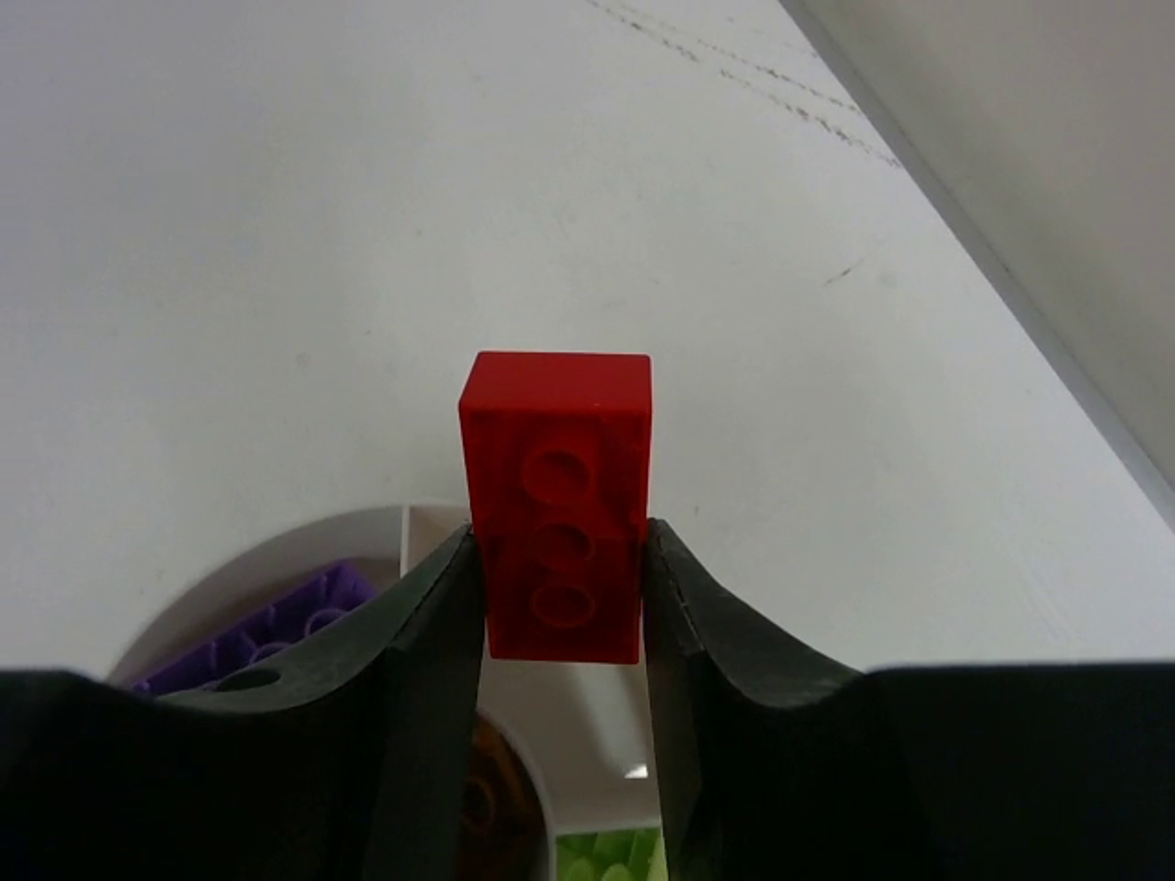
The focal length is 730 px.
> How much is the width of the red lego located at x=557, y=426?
31 mm.
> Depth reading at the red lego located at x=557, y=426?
121 mm.
